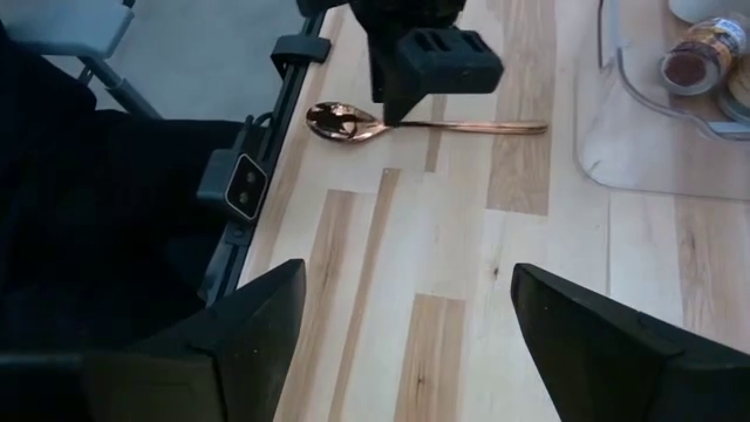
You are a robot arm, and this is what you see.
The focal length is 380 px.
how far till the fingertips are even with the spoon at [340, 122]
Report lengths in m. About 0.247 meters
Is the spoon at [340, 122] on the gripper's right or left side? Left
